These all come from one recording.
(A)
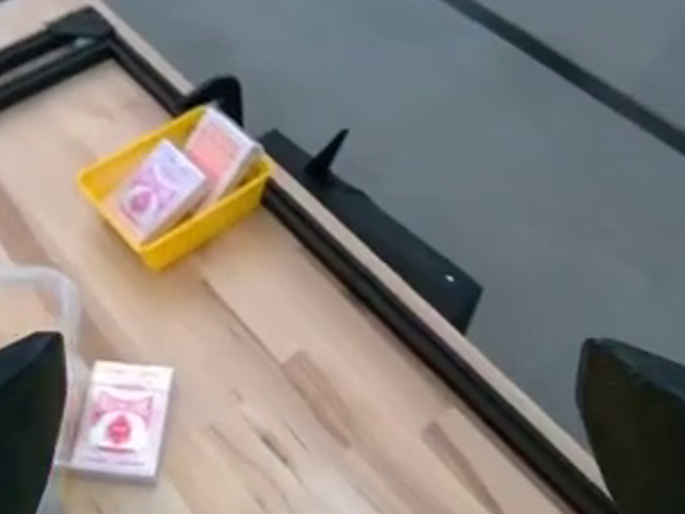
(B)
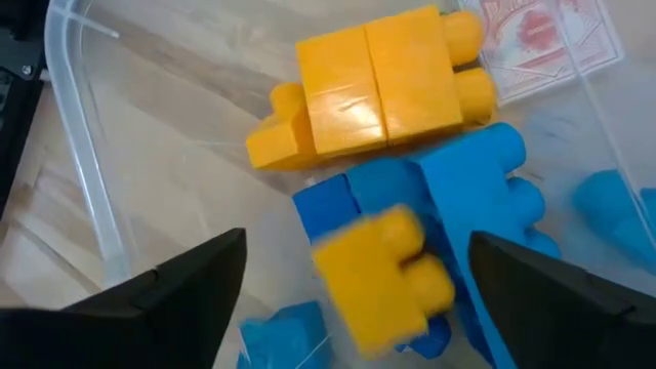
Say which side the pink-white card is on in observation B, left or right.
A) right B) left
A
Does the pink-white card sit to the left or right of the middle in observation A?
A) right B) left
B
